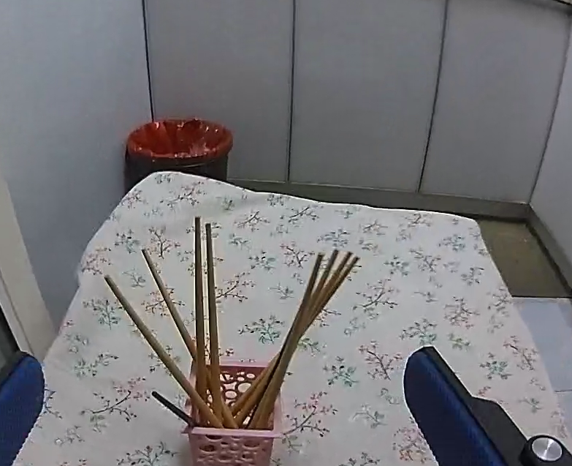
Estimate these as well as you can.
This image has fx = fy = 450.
I want to know how far the spot at 367,232 is from the camera.
It's about 27.9 inches away.
If you stretched a string from the spot at 367,232 straight to the spot at 105,36, how long would it be?
roughly 26.3 inches
How far do you reckon the spot at 420,96 is from the spot at 445,113?
Somewhere around 3.5 inches.
Would you say the spot at 371,58 is behind the spot at 105,36, depth-wise, from the camera's view? Write 1 for yes and 0 for no.
1
Depth reading at the spot at 445,113?
The camera is 46.0 inches from the spot at 445,113.
For this image, determine the depth of the spot at 420,96.
45.2 inches, roughly.
